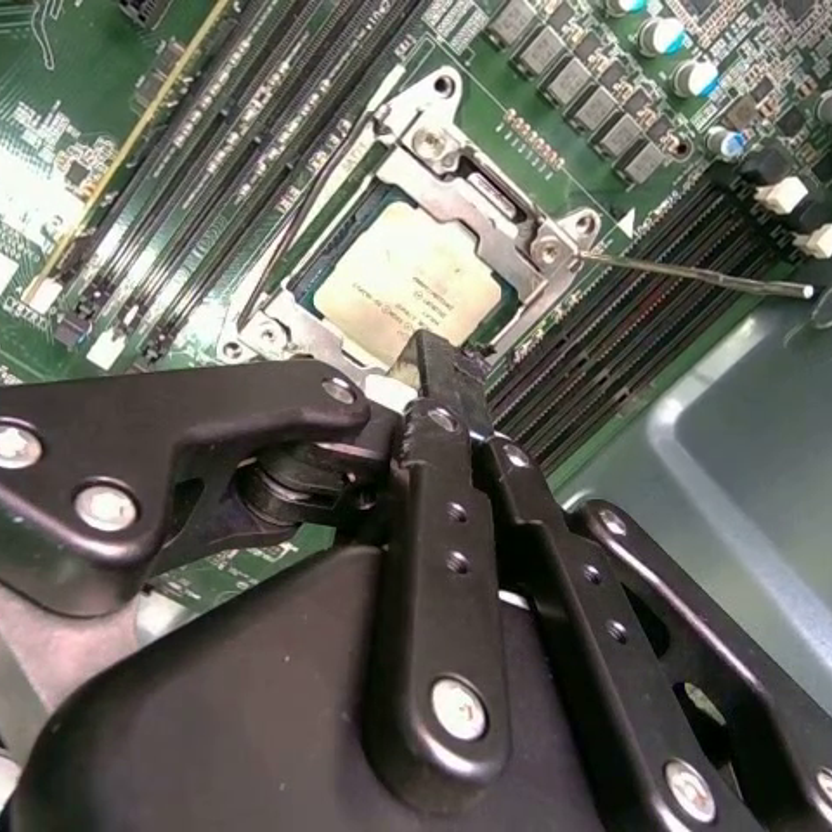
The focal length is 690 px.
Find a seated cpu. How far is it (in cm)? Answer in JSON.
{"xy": [406, 292], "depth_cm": 19.4}
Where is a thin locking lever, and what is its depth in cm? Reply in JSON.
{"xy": [702, 276], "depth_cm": 17.9}
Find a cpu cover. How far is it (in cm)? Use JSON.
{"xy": [550, 243], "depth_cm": 19.2}
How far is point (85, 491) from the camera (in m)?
0.069
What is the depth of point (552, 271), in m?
0.199
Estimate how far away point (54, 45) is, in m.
0.164
